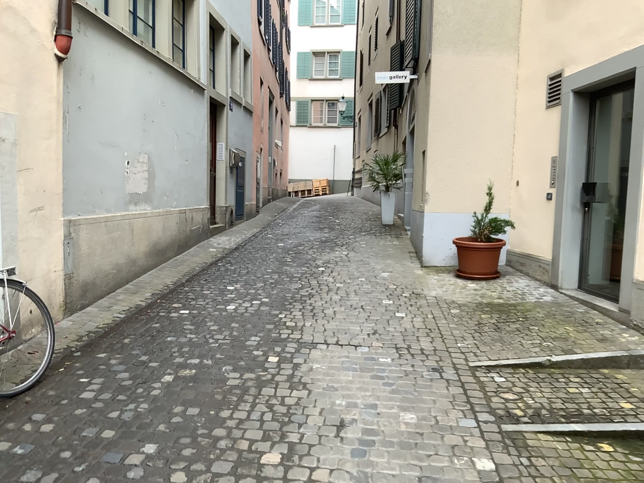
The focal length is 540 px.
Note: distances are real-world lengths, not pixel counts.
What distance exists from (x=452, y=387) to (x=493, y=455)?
0.78 meters

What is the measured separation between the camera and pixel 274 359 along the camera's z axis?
381 centimetres

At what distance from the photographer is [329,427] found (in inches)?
113

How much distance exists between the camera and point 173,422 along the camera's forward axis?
114 inches

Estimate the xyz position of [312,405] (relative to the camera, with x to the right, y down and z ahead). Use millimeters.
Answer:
(-28, 954, 3137)

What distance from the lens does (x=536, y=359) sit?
3.90m

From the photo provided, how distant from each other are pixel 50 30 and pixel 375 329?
3.44 meters

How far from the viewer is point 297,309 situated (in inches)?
197

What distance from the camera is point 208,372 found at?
11.8ft

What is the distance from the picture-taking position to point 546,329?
4668 mm

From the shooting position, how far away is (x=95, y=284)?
16.2ft

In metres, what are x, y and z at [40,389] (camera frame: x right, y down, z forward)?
(-1.66, 0.89, 3.23)

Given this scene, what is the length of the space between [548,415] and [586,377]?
0.77 m

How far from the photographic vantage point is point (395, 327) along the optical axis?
15.1 feet

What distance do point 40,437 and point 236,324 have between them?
204 centimetres

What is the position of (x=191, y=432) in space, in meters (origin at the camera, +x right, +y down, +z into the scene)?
(-0.65, 0.99, 2.80)

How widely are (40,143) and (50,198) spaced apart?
428mm

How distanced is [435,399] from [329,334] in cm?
127

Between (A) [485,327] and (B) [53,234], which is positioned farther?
(A) [485,327]
